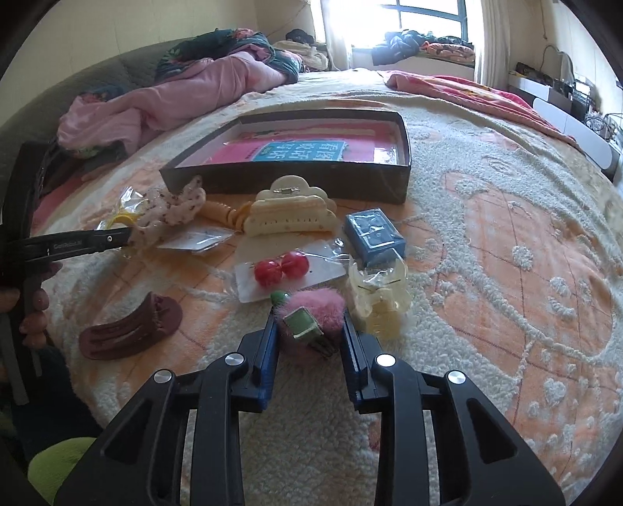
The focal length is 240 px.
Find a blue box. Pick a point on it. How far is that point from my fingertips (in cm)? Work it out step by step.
Where the fingertips would meet: at (311, 321), depth ≈ 12.9 cm
Blue box: at (370, 232), depth ≈ 15.3 cm
Forward = object depth − fingertip depth = 15.3 − 12.9 = 2.4 cm
Right of the fingertips ≈ 3.9 cm
Down from the fingertips ≈ -5.1 cm
Straight-line distance = √(forward² + right² + down²) = √(2.4² + 3.9² + (-5.1)²) = 6.9 cm
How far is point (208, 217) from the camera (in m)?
0.220
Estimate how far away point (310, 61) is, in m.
1.638
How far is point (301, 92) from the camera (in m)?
0.718
